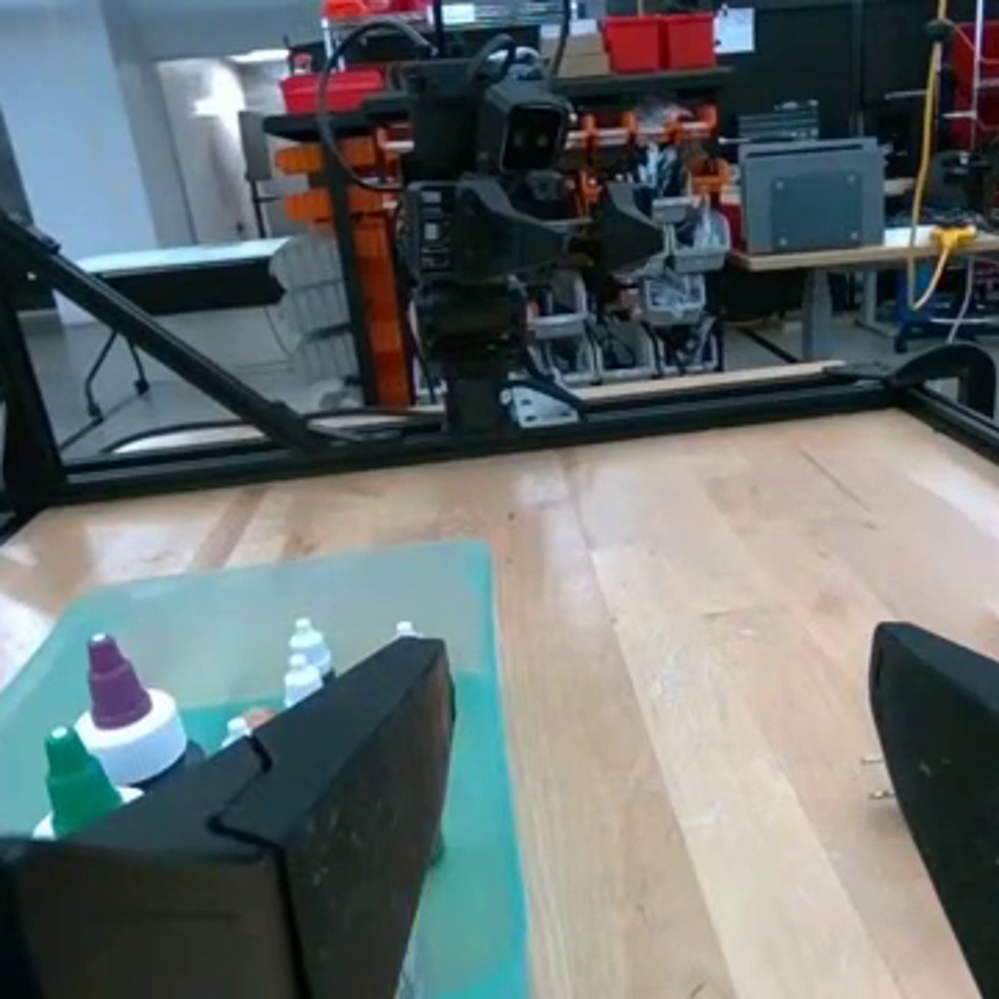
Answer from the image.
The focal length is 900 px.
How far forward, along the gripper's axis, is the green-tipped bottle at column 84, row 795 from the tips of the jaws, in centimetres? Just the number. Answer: 9.0
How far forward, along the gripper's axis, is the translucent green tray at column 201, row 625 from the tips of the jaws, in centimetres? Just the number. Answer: 29.8
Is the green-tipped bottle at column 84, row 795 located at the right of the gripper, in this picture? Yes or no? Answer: no
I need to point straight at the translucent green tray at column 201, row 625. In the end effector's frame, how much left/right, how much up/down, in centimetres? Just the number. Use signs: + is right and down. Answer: (-19.9, 15.7)
